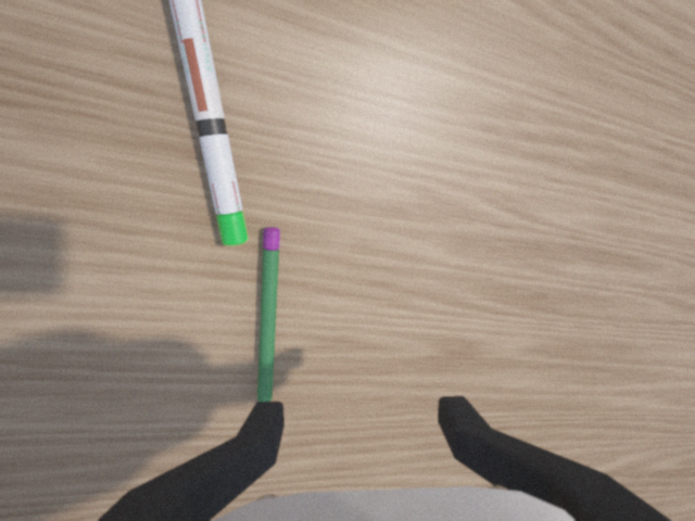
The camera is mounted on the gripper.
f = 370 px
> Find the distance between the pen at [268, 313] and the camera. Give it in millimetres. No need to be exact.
163
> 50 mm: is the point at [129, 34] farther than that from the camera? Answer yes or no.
yes
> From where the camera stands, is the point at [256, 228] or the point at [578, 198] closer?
point at [256, 228]
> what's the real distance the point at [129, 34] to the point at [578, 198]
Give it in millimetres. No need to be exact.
225
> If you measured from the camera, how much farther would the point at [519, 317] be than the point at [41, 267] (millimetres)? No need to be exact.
77
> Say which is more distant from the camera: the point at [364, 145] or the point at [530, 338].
point at [530, 338]
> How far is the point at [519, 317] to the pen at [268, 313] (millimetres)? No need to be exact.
146
